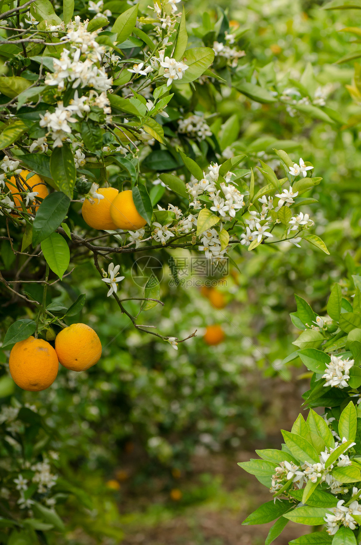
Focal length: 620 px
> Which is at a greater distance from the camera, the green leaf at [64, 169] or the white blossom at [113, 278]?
white blossom
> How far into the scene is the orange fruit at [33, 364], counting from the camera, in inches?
34.6
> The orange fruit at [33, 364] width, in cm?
7.1
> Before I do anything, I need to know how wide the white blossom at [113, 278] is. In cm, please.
3.1
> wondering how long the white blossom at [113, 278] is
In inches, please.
2.0
